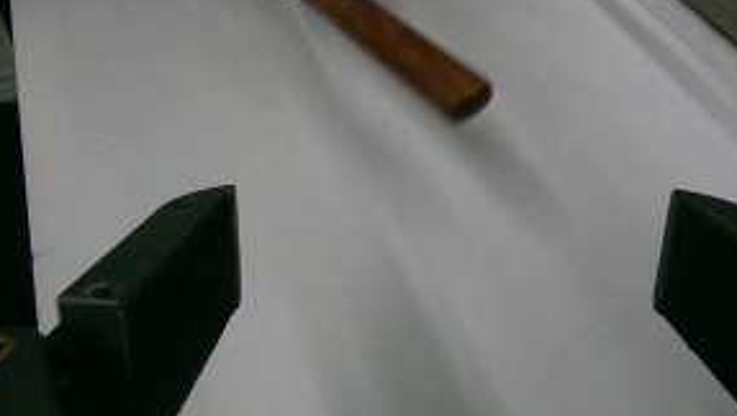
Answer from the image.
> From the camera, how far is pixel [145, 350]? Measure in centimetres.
about 6.8 centimetres
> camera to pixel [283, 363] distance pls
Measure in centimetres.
about 16.4 centimetres
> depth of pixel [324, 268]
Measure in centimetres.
about 17.8 centimetres
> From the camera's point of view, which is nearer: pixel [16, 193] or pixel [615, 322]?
pixel [615, 322]
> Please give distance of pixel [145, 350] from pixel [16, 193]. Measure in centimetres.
about 27.4 centimetres
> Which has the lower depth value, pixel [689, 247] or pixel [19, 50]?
pixel [689, 247]
